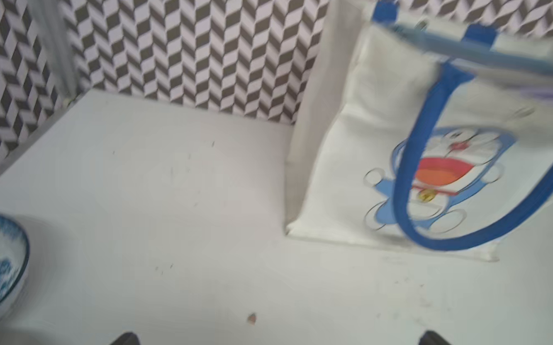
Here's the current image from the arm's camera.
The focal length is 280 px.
Give the depth of the spot at (373, 247) relative to the camera. [centimetres] No need to be exact.
The camera is 39 cm from the spot at (373, 247).
From the spot at (373, 247), how far is the spot at (132, 305) in centimetres? No need to be exact.
30 cm or so.
Depth reading at the spot at (183, 160) in centimetres? No need to be exact.
Estimated at 43 cm.
For this image, determine the depth of the spot at (119, 51). [centimetres] No need to be exact.
The camera is 51 cm from the spot at (119, 51).
What's the depth to the spot at (132, 305) in centimetres? No need to be exact.
Approximately 26 cm.
Need the closer of the spot at (525, 211) and the spot at (157, 29) to the camera.
The spot at (525, 211) is the nearer one.
